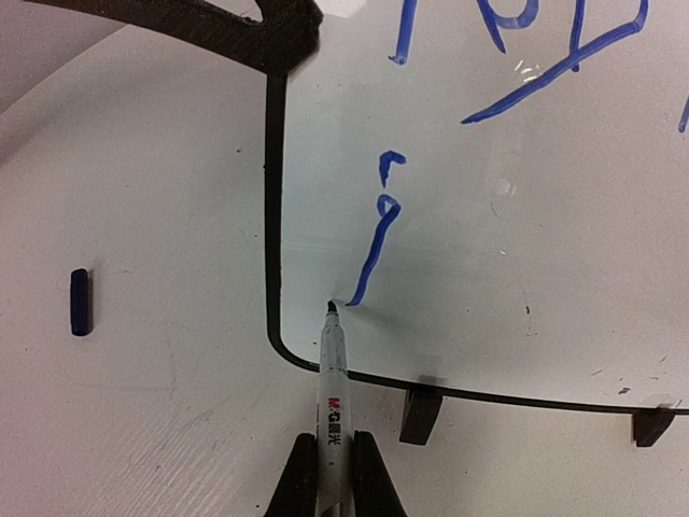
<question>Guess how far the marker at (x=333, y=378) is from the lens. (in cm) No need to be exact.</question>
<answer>~11 centimeters</answer>
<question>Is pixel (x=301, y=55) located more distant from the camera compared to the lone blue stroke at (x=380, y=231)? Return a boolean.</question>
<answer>False</answer>
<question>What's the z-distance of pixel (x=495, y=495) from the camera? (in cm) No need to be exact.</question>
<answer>~16 centimeters</answer>
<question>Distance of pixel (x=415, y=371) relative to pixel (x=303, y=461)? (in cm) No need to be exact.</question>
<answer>~10 centimeters</answer>
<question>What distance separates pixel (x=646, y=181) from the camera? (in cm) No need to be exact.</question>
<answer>~9 centimeters</answer>
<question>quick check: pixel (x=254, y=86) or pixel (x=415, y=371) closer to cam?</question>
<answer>Pixel (x=415, y=371)</answer>
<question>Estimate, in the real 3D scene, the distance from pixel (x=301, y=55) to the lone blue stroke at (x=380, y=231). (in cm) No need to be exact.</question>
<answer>~6 centimeters</answer>
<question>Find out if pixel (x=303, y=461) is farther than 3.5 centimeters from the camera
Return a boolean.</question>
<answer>True</answer>
